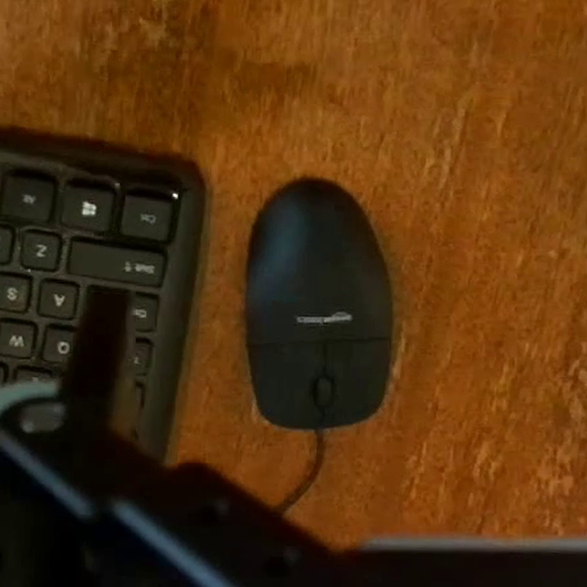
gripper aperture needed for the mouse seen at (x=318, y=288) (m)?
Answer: About 0.061 m
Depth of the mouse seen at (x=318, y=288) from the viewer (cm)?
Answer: About 39.1 cm
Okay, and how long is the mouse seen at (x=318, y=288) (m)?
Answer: About 0.109 m
